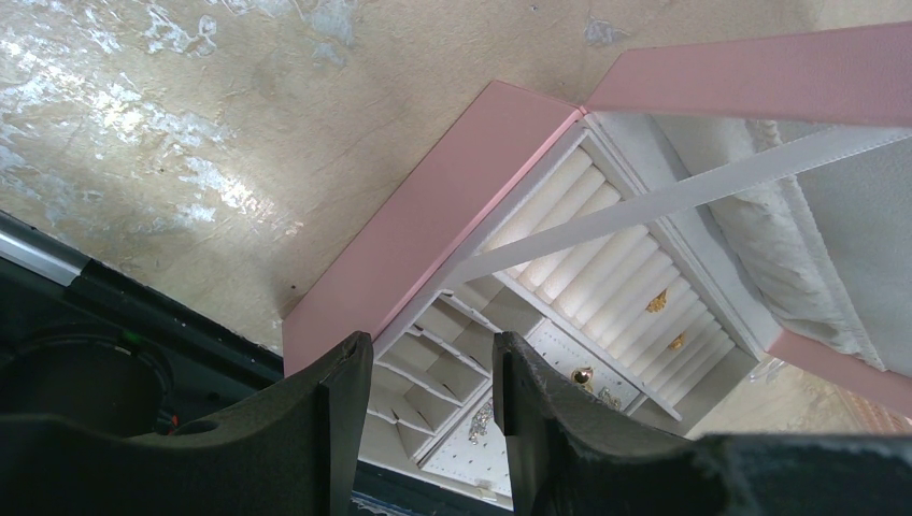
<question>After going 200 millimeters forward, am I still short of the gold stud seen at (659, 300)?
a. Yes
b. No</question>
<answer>b</answer>
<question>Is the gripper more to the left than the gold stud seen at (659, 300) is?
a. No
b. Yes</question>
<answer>b</answer>
